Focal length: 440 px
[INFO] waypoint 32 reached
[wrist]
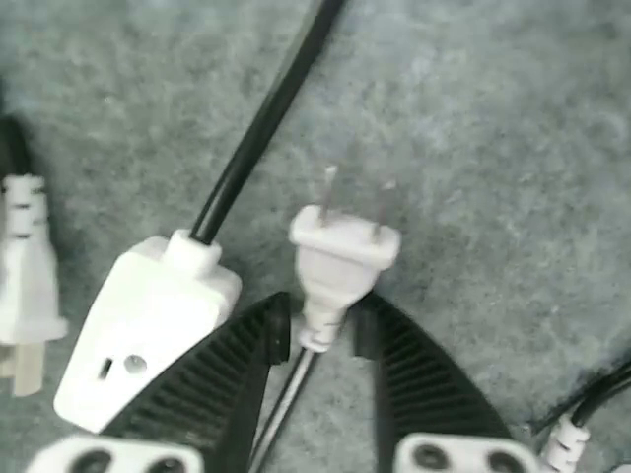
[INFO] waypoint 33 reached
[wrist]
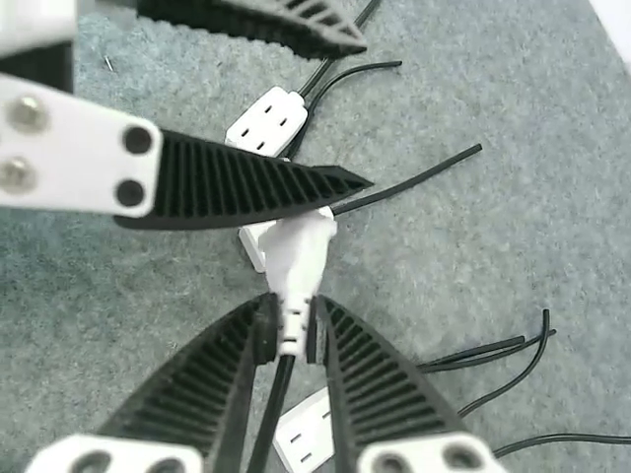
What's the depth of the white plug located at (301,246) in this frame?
roughly 0.116 m

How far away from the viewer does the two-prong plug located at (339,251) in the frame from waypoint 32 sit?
roughly 0.096 m

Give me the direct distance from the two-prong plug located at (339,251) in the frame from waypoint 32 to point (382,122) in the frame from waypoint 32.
roughly 0.030 m

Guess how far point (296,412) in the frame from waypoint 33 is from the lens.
roughly 0.249 m

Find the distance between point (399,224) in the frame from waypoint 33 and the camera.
roughly 0.304 m

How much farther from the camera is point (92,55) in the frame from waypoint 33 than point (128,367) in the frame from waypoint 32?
0.162 m

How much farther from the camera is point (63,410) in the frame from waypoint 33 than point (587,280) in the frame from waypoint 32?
0.117 m

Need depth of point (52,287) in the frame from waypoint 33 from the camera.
roughly 0.237 m

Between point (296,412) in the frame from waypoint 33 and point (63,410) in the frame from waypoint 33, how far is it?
roughly 0.120 m

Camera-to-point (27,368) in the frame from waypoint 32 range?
roughly 0.107 m

